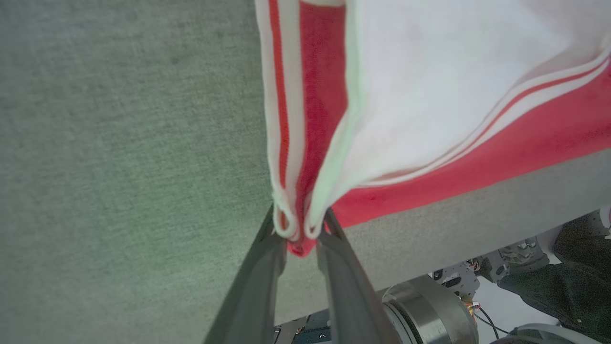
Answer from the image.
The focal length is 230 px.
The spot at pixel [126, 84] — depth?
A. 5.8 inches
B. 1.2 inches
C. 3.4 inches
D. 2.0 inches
C. 3.4 inches
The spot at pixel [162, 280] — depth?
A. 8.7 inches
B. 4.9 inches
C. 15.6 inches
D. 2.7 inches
B. 4.9 inches
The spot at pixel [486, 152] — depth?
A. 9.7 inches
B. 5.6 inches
B. 5.6 inches
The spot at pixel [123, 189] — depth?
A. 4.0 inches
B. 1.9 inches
A. 4.0 inches
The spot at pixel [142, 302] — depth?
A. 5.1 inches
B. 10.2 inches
A. 5.1 inches
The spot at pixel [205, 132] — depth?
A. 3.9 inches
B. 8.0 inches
A. 3.9 inches
